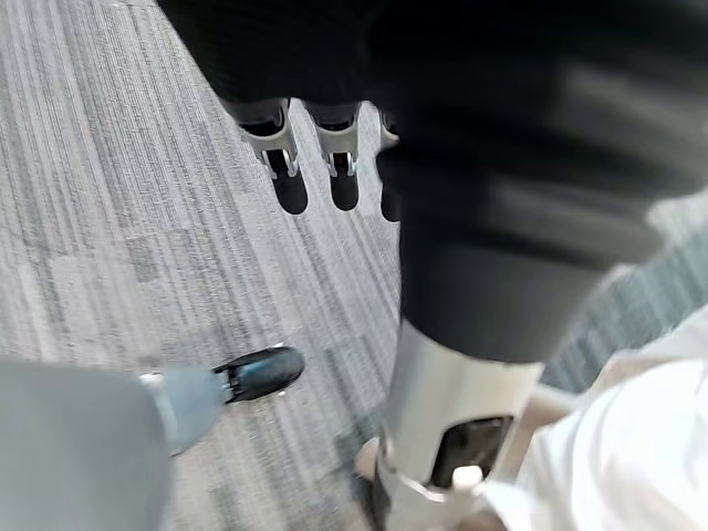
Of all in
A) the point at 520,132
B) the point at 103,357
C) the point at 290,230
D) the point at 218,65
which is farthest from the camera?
the point at 290,230

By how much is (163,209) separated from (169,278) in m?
0.127

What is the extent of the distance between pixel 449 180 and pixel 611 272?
0.037 metres

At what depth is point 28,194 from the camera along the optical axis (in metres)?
0.550

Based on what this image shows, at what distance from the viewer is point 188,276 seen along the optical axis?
58.8 centimetres

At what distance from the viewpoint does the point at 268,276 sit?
2.083 feet

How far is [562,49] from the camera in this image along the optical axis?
4.8 centimetres

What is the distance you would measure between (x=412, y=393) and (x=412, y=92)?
7.1 cm

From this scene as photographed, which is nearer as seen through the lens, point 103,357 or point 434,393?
point 434,393

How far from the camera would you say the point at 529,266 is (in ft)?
0.215

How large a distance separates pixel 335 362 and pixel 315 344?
5.1 centimetres

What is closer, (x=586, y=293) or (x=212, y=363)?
(x=586, y=293)

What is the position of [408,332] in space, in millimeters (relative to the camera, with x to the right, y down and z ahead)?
(12, 14, 85)

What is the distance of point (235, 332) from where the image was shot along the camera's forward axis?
59.1 centimetres

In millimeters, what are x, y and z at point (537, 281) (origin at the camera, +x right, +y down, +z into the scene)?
(35, 1, 67)

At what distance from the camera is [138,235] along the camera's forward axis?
58.1cm

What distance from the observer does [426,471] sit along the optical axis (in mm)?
102

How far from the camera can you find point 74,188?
1.871 feet

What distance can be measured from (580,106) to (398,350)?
64 mm

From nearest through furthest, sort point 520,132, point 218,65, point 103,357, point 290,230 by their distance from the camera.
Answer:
1. point 520,132
2. point 218,65
3. point 103,357
4. point 290,230

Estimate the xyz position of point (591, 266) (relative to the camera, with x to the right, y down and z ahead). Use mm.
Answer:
(44, -2, 65)

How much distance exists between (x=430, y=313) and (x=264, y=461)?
60.5 cm
